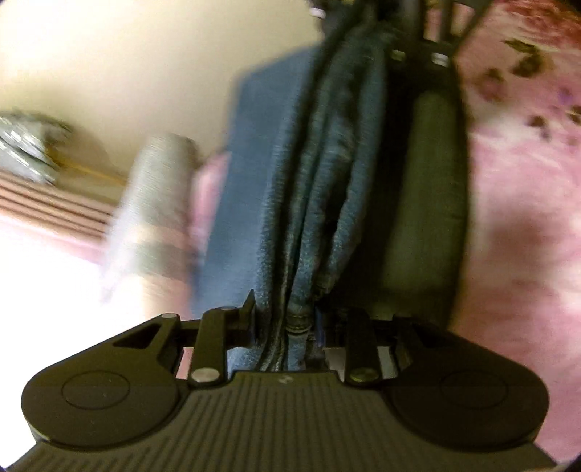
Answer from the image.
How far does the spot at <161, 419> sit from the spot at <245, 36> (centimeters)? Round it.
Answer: 127 centimeters
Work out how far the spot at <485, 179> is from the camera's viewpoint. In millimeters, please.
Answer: 206 millimeters
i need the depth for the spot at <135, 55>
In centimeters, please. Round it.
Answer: 83 centimeters
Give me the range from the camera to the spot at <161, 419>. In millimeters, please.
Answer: 43 millimeters
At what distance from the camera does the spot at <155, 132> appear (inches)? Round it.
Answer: 49 inches
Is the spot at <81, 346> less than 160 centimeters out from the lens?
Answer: Yes
